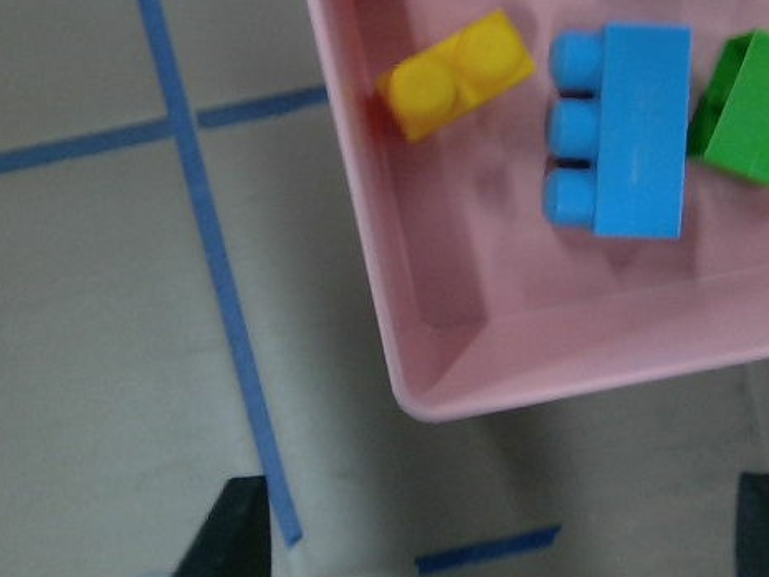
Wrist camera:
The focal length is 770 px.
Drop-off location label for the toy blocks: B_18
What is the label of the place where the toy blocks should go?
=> The toy blocks should go to B_18.
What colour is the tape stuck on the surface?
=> The tape is blue.
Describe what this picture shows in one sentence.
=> A pink bin holding yellow, blue and green toy blocks sits on a pale surface marked with strips of blue tape, with dark gripper tips at the bottom edge.
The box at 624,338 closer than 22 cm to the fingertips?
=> Yes
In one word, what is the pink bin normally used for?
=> Storage
